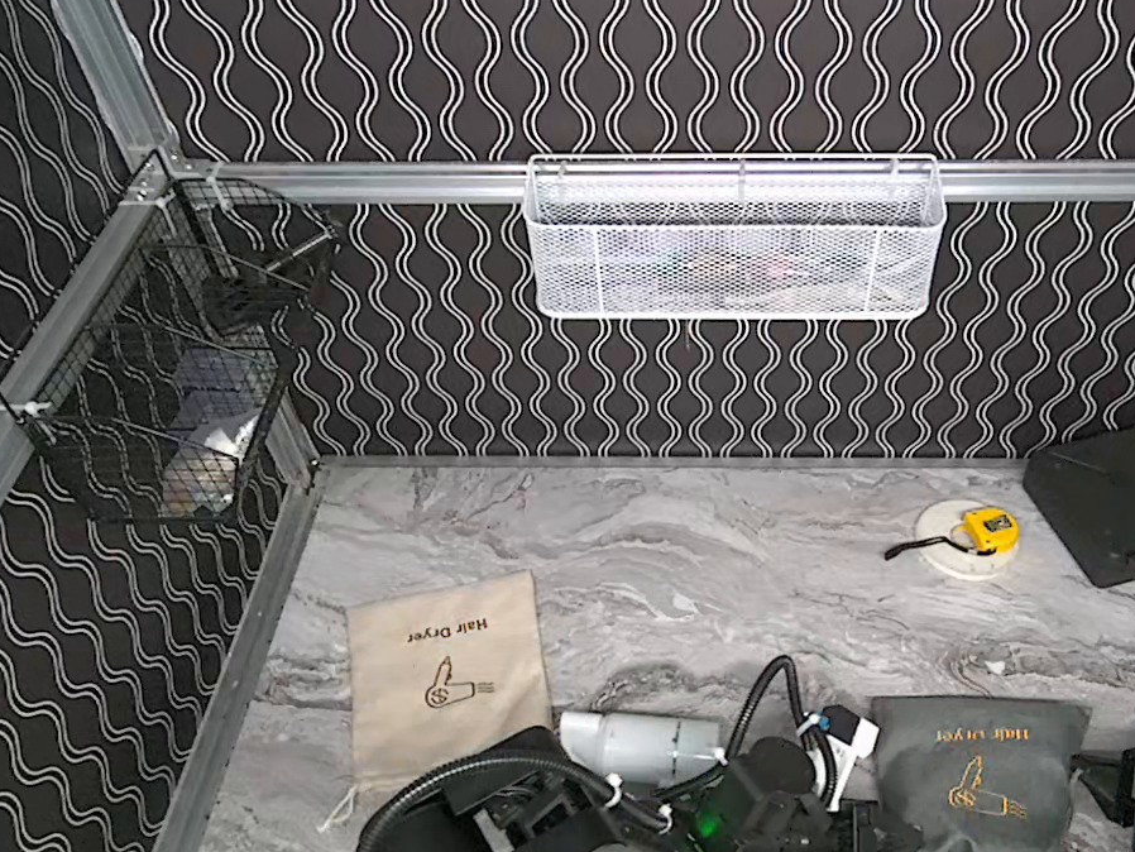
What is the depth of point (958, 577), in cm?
111.6
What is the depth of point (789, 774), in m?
0.73
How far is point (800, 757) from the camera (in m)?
0.74
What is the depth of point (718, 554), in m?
1.13
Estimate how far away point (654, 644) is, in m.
1.05
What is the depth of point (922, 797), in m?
0.89
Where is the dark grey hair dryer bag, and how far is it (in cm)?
(977, 786), 88.1 cm
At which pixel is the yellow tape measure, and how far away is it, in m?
(994, 530), 1.125 m
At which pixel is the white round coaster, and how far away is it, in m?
(943, 518), 1.168 m
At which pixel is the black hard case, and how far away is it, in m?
(1126, 511), 1.118 m
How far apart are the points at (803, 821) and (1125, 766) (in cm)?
29.0
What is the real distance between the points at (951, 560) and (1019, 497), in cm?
15.1
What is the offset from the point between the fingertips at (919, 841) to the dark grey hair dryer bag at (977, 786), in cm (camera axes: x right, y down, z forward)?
6.1, -4.3, 2.7
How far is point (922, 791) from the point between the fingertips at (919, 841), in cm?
5.8
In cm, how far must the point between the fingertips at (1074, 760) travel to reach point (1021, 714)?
6.4
